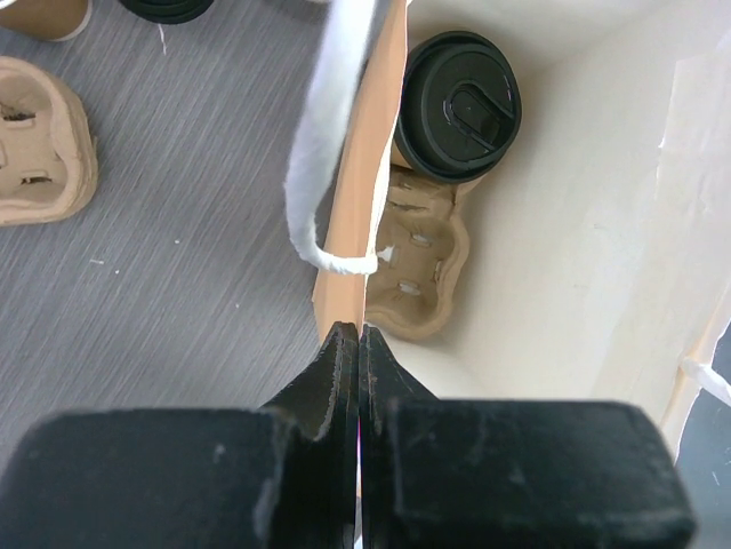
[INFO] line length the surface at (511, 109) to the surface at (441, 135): 1.9 inches
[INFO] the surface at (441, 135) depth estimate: 10.8 inches
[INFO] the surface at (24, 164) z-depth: 13.0 inches
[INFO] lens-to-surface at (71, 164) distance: 11.6 inches
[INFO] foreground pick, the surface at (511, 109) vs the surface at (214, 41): the surface at (511, 109)
